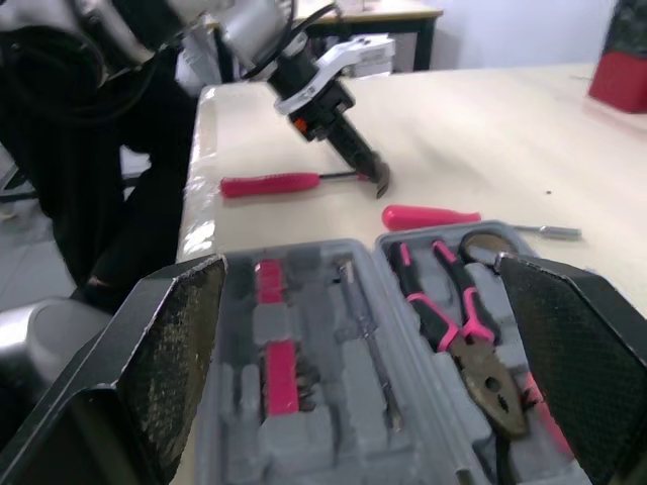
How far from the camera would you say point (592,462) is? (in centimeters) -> 6.6cm
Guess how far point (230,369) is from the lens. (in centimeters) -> 23.5cm
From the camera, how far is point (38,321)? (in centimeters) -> 33.0cm
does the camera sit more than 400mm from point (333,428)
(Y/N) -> N
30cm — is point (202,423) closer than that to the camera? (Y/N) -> Y
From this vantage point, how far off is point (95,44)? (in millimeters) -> 294mm
